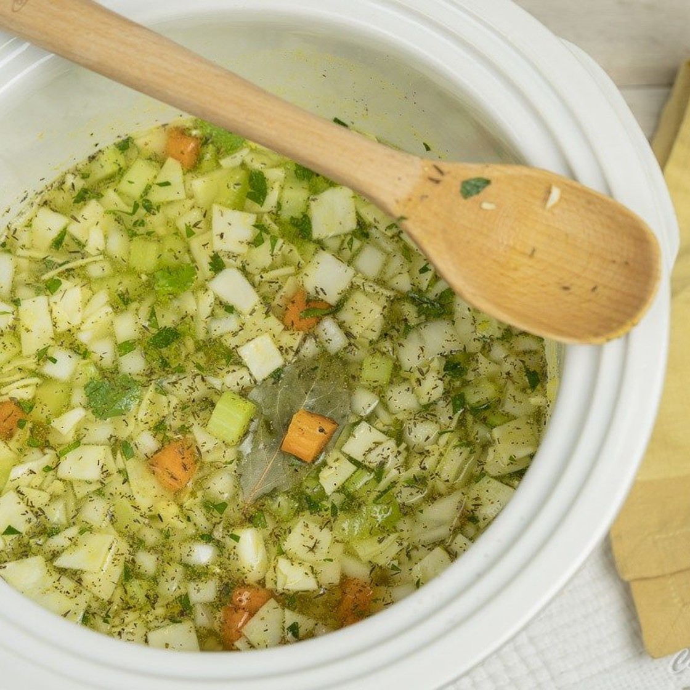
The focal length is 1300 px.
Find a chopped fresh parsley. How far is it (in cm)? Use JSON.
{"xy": [112, 396], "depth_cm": 50.9}
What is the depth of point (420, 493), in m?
0.507
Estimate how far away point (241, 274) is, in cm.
51.3
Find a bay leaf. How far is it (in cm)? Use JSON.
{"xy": [276, 416], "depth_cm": 51.0}
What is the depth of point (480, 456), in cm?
50.5
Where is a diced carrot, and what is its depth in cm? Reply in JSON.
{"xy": [241, 611], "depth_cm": 49.9}
